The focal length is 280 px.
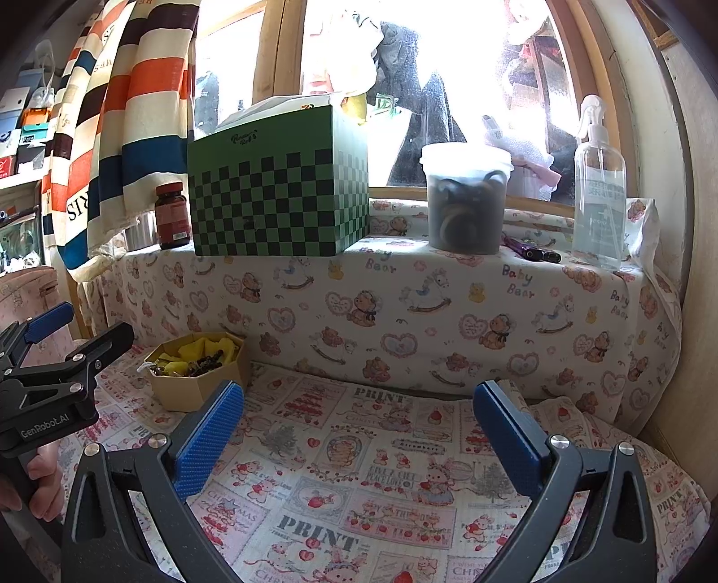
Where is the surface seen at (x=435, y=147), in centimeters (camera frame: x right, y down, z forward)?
(7.4, -14.9, 22.6)

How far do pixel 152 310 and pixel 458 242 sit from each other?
1.529 ft

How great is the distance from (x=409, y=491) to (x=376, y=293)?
17.5 centimetres

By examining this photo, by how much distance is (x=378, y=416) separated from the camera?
247mm

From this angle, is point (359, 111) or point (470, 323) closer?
point (470, 323)

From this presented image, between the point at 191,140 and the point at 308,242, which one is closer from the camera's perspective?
the point at 308,242

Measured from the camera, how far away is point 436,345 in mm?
261

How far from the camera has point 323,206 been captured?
0.218 m

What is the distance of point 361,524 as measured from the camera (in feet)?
0.449

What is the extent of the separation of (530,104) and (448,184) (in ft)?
2.726

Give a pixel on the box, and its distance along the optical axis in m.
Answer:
(198, 395), 0.220 m

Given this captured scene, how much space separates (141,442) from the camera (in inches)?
6.58

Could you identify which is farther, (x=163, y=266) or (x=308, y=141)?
(x=163, y=266)

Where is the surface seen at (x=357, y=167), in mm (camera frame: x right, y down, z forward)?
(-1, -146, 271)

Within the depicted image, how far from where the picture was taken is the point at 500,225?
0.784 feet

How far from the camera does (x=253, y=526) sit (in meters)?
0.128

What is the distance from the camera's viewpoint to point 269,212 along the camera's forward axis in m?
0.232

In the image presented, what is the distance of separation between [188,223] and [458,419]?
1.495 ft
